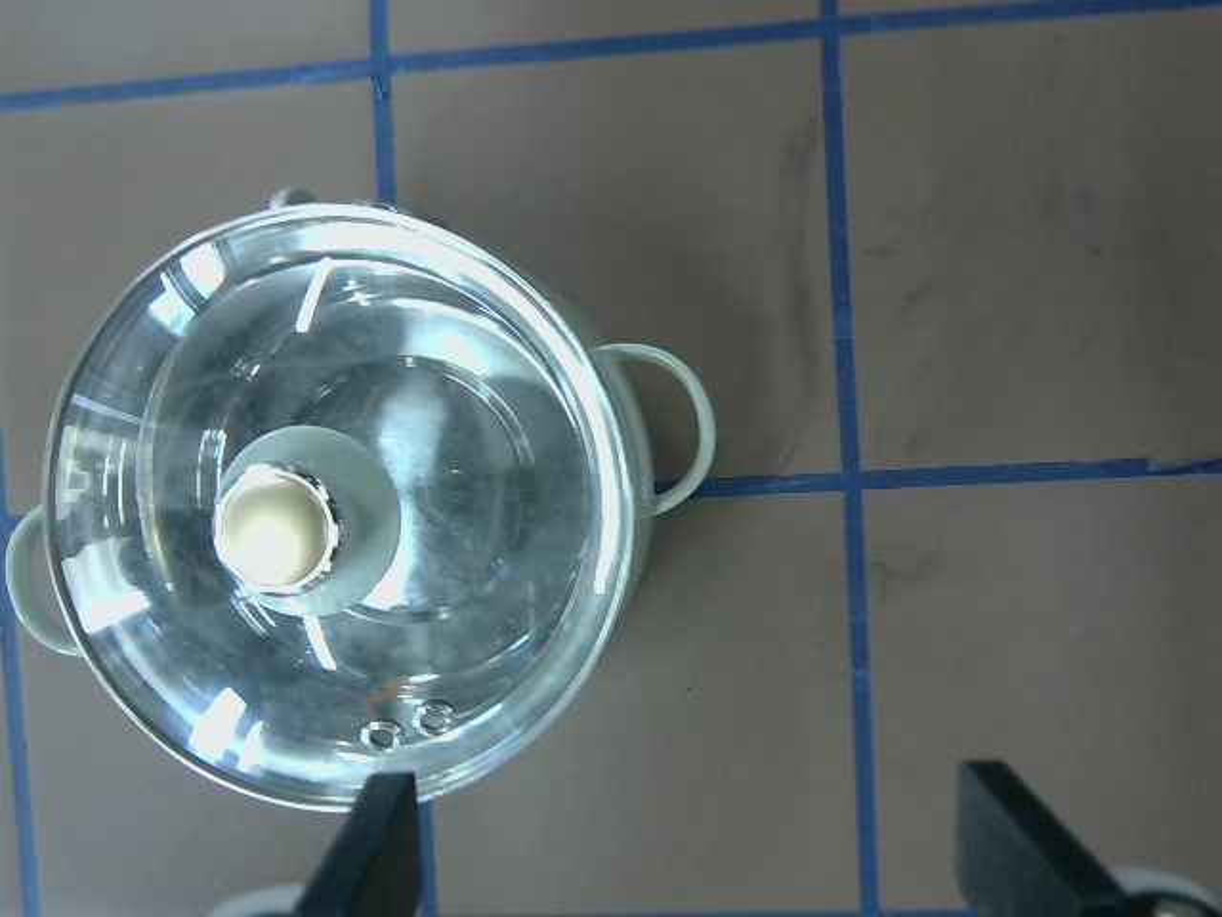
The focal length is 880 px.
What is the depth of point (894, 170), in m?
0.46
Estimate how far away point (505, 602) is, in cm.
38.0
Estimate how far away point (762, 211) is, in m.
0.47
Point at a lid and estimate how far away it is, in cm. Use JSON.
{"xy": [340, 486], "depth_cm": 30.8}
